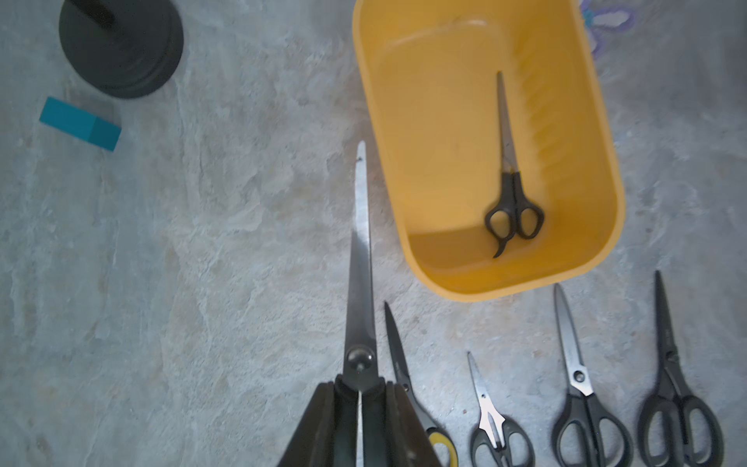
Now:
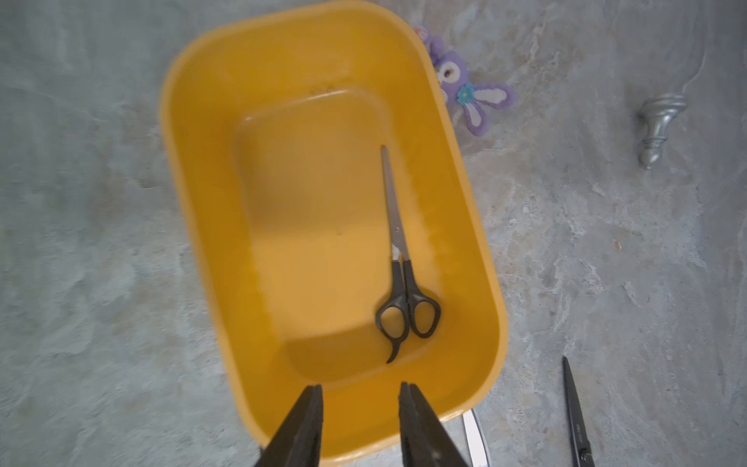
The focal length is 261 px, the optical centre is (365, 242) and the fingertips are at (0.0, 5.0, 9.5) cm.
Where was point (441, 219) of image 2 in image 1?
[554, 132]
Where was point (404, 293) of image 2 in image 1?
[512, 199]
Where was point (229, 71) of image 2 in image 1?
out of view
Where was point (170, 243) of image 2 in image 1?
[319, 150]
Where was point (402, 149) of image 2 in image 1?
[517, 74]
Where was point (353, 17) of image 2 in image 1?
out of view
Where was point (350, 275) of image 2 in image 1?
[465, 182]
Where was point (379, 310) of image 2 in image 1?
[489, 214]
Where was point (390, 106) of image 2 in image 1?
[510, 34]
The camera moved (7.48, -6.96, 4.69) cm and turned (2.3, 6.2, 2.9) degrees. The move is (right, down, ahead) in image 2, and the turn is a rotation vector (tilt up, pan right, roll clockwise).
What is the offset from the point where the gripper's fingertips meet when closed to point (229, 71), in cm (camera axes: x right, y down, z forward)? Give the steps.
Match in image 1: out of view, so can't triangulate
Depth by eye: about 16.6 cm
Right of the camera: about -8.6 cm
Down from the camera: about -10.2 cm
From the fingertips = (right, down, depth) - fingertips = (-8.6, -10.2, 16.6) - (0.0, 5.0, 9.5) = (-8.6, -15.2, 7.1) cm
Between the fingers? no
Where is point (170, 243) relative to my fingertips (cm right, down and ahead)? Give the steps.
Match in image 1: (319, 150)
Lens distortion: small
Without the rotation = (319, 150) rotated by (-2.3, -6.2, -2.9) degrees = (286, 163)
Disparity in x = 286 - 170 = 116 px
Pixels from centre = 286 - 365 = -79 px
Depth = (focal length * move right - pixels from centre * move ahead) / disparity = (261 * 7.48 - (-79) * 4.69) / 116 = (1952.28 - (-370.51)) / 116 = 2322.79 / 116 = 20.0 cm
Right of the camera = (x - centre x) * depth / focal length = (170 - 365) * 20.0 / 261 = -14.9 cm
Down from the camera = (y - centre y) * depth / focal length = (243 - 242) * 20.0 / 261 = 0.1 cm
From the fingertips = (right, down, depth) - fingertips = (-14.9, 0.1, 20.0) - (0.0, 5.0, 9.5) = (-14.9, -4.9, 10.5) cm
Between the fingers? no
